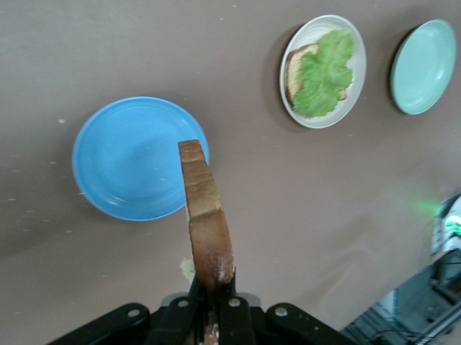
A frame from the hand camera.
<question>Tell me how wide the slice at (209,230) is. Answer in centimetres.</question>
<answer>Something like 1.8 cm.</answer>
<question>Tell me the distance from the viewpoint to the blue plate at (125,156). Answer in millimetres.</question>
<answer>Roughly 429 mm.</answer>
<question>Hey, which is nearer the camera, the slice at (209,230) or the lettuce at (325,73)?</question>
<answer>Going with the slice.</answer>
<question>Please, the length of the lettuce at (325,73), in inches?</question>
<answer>It comes to about 6.0 in.</answer>
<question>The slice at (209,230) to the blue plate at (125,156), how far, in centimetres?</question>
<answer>Looks like 33.4 cm.</answer>
